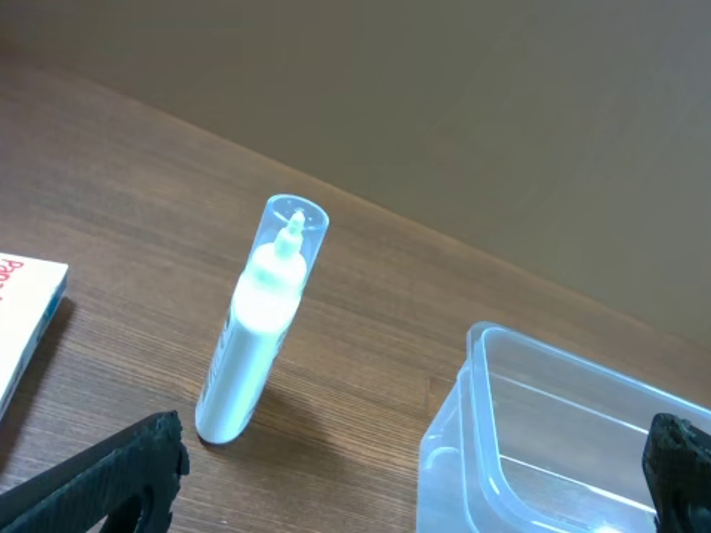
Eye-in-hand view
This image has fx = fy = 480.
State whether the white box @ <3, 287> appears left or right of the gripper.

left

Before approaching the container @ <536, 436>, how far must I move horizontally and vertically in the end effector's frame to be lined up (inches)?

3.1 to the right, then 6.5 down

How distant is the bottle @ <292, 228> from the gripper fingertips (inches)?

5.8

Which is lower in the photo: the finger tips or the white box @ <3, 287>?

the finger tips

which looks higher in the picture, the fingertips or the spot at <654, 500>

the fingertips

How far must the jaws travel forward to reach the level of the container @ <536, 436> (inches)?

6.4

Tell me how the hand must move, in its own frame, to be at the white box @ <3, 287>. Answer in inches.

8.5 to the left, then 1.8 down, then 5.8 forward

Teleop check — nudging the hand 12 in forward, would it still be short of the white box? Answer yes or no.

no

